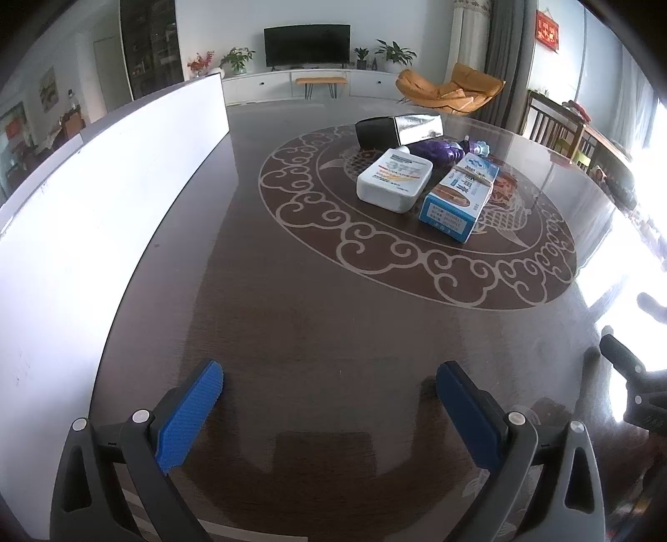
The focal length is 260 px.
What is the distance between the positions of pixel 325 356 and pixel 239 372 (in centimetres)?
3.9

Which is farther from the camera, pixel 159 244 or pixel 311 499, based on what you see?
pixel 159 244

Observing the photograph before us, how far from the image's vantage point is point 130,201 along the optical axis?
125 mm

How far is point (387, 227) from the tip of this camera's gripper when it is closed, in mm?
89

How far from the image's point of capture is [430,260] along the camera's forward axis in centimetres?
14.4

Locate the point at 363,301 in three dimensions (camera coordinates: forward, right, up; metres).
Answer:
(0.127, 0.018, -0.006)

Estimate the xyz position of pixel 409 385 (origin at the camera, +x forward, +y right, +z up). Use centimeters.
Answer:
(10.1, 3.5, -4.1)

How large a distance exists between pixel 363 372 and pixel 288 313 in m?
0.045

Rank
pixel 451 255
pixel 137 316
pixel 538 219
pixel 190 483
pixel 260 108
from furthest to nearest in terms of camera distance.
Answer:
pixel 260 108 → pixel 538 219 → pixel 451 255 → pixel 137 316 → pixel 190 483

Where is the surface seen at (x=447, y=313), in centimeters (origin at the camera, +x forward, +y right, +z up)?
(12.3, 6.2, -1.3)

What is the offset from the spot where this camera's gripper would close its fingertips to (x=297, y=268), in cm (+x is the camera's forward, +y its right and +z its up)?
(0.9, -1.6, 4.6)

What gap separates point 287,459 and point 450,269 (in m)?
0.131

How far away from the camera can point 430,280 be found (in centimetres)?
13.5

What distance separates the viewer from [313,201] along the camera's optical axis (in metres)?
0.178

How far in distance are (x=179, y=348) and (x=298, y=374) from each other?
0.061 meters

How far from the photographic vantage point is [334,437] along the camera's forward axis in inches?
3.49

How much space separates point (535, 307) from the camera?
0.408 feet

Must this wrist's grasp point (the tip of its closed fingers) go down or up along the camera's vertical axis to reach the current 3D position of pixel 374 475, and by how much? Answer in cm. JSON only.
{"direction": "down", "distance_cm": 3.7}

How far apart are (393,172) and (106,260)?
20.5 cm

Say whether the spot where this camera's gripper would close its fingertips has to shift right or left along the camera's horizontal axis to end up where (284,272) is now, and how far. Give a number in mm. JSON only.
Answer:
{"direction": "left", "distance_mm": 23}

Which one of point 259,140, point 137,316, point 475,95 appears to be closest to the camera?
point 137,316

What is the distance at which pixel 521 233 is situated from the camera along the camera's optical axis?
16.8 cm

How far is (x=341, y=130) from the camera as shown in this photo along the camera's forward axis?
0.921ft

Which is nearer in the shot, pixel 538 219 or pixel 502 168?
pixel 538 219

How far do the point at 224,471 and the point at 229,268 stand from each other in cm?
10.5

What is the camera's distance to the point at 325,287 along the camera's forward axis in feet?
0.432

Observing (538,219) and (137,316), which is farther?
(538,219)
